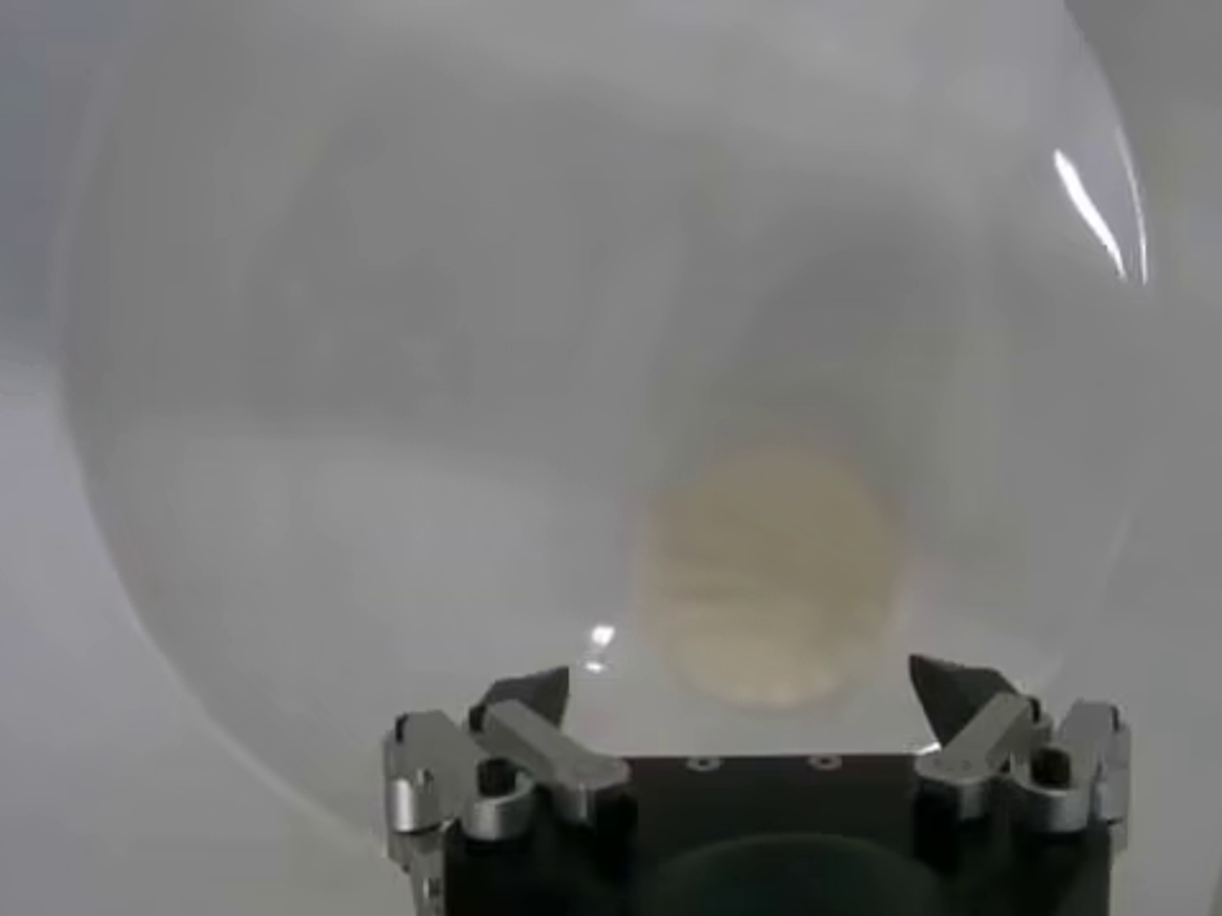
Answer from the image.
Would the baozi make it through a 50 mm-wide passage? True or false? false
Tell me the distance from the viewpoint to the baozi. No need to be exact. Somewhere near 270 mm.
